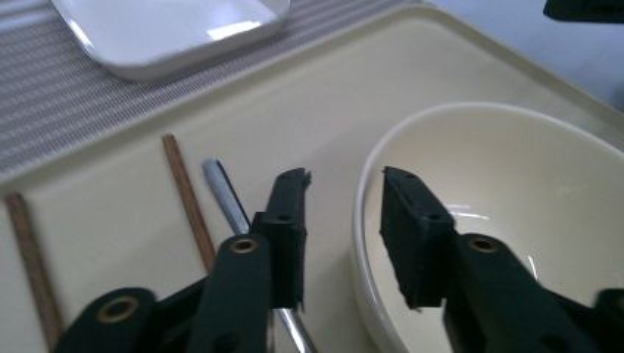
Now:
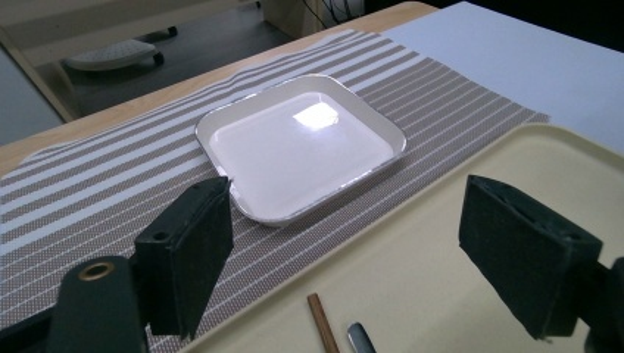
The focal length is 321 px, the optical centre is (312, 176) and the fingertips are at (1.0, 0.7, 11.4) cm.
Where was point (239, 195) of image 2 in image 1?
[82, 35]
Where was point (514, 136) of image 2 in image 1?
[399, 15]
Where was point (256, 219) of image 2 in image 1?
[105, 64]
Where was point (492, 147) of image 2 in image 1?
[374, 22]
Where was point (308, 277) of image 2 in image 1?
[165, 120]
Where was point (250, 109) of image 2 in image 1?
out of view
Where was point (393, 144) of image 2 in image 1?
[274, 9]
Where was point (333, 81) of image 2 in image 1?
out of view
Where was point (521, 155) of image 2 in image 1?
[403, 34]
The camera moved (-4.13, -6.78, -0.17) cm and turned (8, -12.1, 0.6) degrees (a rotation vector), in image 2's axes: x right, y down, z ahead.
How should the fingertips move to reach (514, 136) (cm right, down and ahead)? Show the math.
Same point in image 1: (399, 15)
Lens distortion: small
Corrected for the turn = (399, 15) rotated by (-8, 12.1, -0.6) degrees = (468, 56)
Parallax in y = 56 - 136 = -80 px
Pixels from centre = 56 - 176 = -120 px
Depth = (focal length · move down - pixels from centre · move ahead) / parallax = (321 · (-6.78) - (-120) · (-0.17)) / (-80) = (-2176.38 - 20.4) / (-80) = -2196.78 / (-80) = 27.5 cm
Right of the camera ≈ 17.5 cm
Down from the camera ≈ -3.5 cm
Offset = (right, down, depth) - fingertips = (17.5, -3.5, 27.5) - (1.0, 0.7, 11.4) = (16.5, -4.2, 16.1) cm
Between the fingers? no
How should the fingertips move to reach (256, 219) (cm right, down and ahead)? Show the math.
Same point in image 1: (105, 64)
Lens distortion: small
Corrected for the turn = (105, 64) rotated by (-8, 12.1, -0.6) degrees = (195, 122)
Parallax in y = 122 - 219 = -97 px
Pixels from centre = 122 - 176 = -54 px
Depth = (focal length · move down - pixels from centre · move ahead) / parallax = (321 · (-6.78) - (-54) · (-0.17)) / (-97) = (-2176.38 - 9.18) / (-97) = -2185.56 / (-97) = 22.5 cm
Right of the camera = (x - centre x) · depth / focal length = (256 - 312) · 22.5 / 321 = -3.9 cm
Down from the camera = (y - centre y) · depth / focal length = (219 - 176) · 22.5 / 321 = 3.0 cm
Offset = (right, down, depth) - fingertips = (-3.9, 3.0, 22.5) - (1.0, 0.7, 11.4) = (-4.9, 2.3, 11.1) cm
Between the fingers? no
